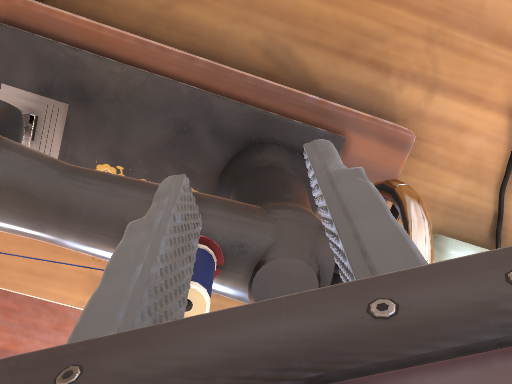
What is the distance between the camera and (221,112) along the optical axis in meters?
0.414

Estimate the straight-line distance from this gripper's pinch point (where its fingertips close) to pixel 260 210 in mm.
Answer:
99

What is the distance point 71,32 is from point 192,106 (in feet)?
0.407

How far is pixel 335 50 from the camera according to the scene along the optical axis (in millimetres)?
459

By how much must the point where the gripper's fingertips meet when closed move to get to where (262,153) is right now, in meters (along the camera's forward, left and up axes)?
(0.229, -0.008, 0.033)

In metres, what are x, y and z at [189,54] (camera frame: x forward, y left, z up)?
(0.425, 0.063, 0.131)

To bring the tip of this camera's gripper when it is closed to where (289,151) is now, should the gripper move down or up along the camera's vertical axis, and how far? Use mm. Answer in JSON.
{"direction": "up", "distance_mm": 35}

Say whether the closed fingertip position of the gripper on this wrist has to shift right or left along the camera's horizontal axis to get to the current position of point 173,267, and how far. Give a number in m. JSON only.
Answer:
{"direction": "left", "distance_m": 0.023}

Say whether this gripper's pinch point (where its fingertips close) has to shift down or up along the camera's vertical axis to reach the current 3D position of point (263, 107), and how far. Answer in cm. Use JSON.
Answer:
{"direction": "up", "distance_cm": 7.7}

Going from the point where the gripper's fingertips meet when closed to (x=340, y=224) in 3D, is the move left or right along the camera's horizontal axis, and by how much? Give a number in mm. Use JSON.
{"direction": "right", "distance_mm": 24}

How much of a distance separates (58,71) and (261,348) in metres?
0.398

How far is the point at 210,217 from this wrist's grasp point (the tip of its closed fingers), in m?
0.086

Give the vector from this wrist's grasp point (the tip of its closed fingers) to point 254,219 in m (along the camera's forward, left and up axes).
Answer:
(0.088, -0.001, -0.020)

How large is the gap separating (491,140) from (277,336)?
50.5cm

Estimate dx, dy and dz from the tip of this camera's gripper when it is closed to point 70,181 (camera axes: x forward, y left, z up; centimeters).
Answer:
(7.0, 10.4, 0.3)

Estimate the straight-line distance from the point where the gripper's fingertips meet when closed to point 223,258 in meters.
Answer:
0.088

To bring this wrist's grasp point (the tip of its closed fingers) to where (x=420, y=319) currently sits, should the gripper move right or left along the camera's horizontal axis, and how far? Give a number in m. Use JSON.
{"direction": "right", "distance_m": 0.025}

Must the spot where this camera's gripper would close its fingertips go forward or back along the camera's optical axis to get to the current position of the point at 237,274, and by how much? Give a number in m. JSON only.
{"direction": "forward", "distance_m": 0.078}

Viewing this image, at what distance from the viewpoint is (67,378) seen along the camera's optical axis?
7.0 cm

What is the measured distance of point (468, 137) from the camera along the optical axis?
49.2 cm
